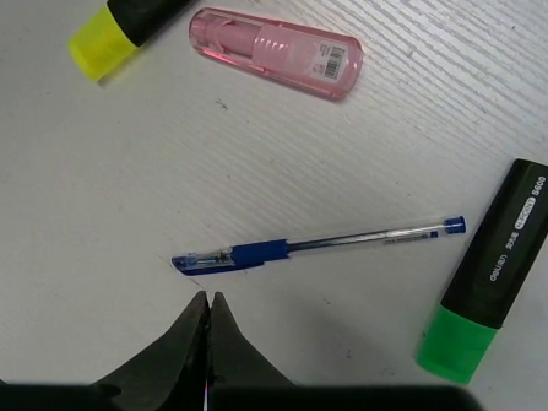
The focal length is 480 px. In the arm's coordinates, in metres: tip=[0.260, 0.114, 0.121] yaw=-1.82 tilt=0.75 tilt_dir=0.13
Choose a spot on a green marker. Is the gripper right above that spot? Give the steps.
Green marker: at (493, 272)
Where the gripper would land: (283, 244)
Offset right in the picture ≈ 0.096 m
Offset up in the picture ≈ -0.004 m
Picture right, in the arm's axes = (cos(yaw), sin(yaw)) = (cos(-1.82), sin(-1.82)) = (-0.247, -0.969)
Picture up, in the arm's axes = (-sin(yaw), cos(yaw)) = (0.969, -0.247)
Move = offset right × picture right + offset up × picture up = 0.096 × (-0.247, -0.969) + (-0.004) × (0.969, -0.247) = (-0.028, -0.092) m
New position = tip + move = (0.260, 0.114) + (-0.028, -0.092) = (0.232, 0.022) m
Length of the move = √((-0.028)² + (-0.092)²) = 0.096 m
Lined up (within 0.02 m)? 0.096 ≥ 0.02, so no
